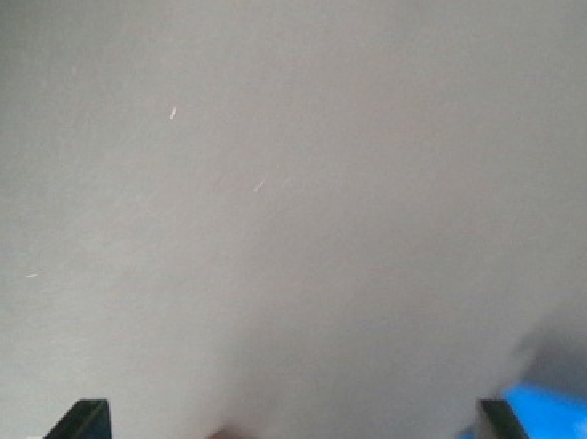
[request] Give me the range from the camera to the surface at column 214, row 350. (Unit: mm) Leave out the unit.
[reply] 444
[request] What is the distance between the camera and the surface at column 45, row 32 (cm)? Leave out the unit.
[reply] 37.5
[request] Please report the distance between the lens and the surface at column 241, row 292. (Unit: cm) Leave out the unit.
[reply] 43.0
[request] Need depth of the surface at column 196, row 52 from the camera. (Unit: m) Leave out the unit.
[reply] 0.379
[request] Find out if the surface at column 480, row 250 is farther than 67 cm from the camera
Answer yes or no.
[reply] No.
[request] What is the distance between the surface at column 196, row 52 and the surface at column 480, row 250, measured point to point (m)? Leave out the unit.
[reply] 0.228
